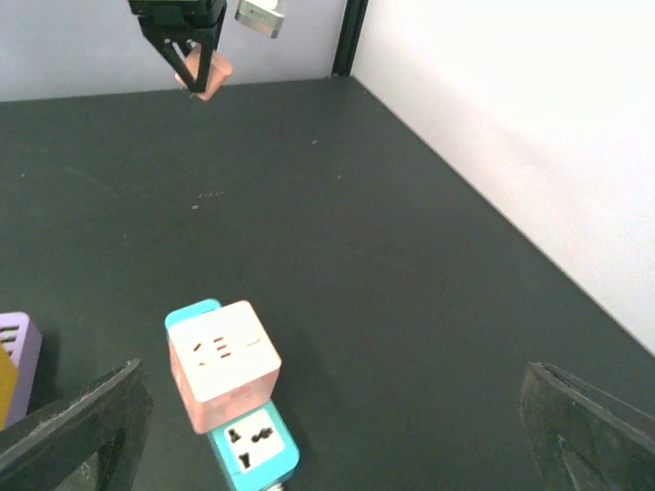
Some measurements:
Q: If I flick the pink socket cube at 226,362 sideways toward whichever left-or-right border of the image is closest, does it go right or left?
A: Left.
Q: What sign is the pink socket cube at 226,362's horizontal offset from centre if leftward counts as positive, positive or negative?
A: Positive.
